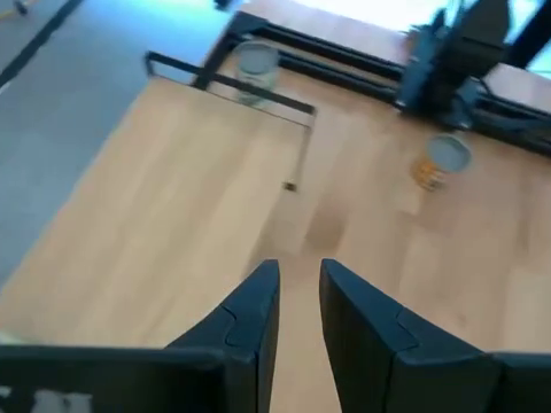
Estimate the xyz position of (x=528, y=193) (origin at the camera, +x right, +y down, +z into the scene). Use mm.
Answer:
(390, -20, 583)

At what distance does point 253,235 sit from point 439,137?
342 mm

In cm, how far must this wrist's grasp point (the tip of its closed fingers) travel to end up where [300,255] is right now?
40.5

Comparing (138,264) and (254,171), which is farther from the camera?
(254,171)

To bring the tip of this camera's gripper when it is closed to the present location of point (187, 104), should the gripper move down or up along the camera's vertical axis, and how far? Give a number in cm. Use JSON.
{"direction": "up", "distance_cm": 13.6}

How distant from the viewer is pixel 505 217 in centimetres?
56.1

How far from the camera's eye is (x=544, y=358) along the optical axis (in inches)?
1.41

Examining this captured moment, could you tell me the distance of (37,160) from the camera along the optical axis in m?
1.490

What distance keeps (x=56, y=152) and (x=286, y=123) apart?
143.5 centimetres

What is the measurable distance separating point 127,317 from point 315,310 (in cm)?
24.5

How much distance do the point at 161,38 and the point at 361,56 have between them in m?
1.492

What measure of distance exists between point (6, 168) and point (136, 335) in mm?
1535

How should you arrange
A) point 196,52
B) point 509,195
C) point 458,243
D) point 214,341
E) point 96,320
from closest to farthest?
point 214,341
point 96,320
point 458,243
point 509,195
point 196,52

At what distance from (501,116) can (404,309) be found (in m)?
0.688

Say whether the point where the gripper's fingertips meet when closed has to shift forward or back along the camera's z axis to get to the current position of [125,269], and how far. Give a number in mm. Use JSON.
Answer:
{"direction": "forward", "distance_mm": 226}

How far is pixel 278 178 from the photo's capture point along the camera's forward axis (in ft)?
1.280

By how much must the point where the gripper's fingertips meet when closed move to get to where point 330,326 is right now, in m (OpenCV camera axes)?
(0.007, 0.010, -0.017)

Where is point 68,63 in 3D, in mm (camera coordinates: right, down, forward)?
(-982, -678, 1722)

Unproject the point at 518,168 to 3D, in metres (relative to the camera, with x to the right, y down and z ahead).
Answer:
(0.387, -0.061, 0.603)

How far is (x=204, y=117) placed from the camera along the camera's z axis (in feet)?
1.369

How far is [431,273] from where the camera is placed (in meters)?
0.514

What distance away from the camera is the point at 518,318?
0.496m

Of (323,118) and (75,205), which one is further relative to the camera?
(323,118)

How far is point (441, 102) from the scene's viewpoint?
596 mm

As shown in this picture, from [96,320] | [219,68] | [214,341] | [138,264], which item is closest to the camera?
[214,341]

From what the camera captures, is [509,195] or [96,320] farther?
[509,195]

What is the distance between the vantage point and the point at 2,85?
1642 millimetres
